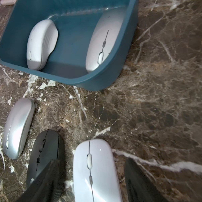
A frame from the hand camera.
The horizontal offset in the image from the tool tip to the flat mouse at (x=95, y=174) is 0.6 cm to the right.
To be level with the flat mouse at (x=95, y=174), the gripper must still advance 2.0 cm.
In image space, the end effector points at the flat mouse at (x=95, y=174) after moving down.
